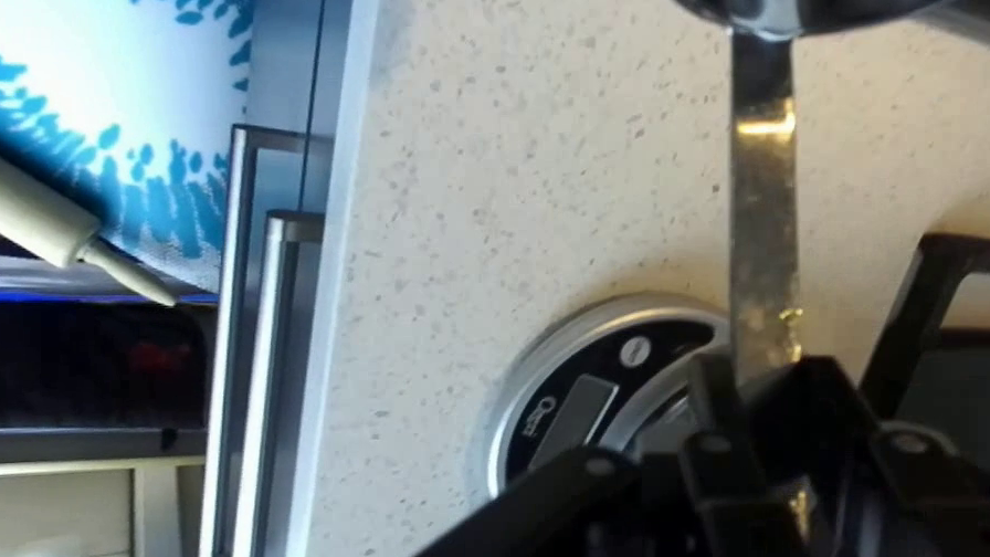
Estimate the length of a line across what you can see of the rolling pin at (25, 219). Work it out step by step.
True size ≈ 6.2 cm
Edge pixels: (12, 241), (46, 185)
Apparent size = √((46 - 12)² + (241 - 185)²) = 66 px
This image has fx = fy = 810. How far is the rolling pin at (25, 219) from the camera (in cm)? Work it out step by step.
Depth = focal length · true size / apparent size = 810 · 6.2 / 66 = 76.1 cm
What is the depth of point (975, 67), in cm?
42.7
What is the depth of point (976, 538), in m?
0.10
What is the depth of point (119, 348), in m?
0.93
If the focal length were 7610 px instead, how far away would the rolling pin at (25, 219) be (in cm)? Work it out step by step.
Depth = focal length · true size / apparent size = 7610 · 6.2 / 66 = 714.9 cm
